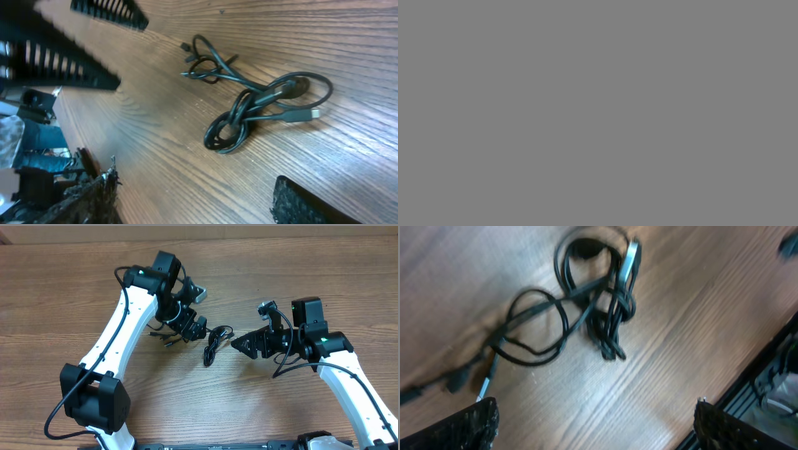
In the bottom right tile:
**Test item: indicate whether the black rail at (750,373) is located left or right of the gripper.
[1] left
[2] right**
[2]

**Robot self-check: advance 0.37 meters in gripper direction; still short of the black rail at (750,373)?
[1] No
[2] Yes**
[1]

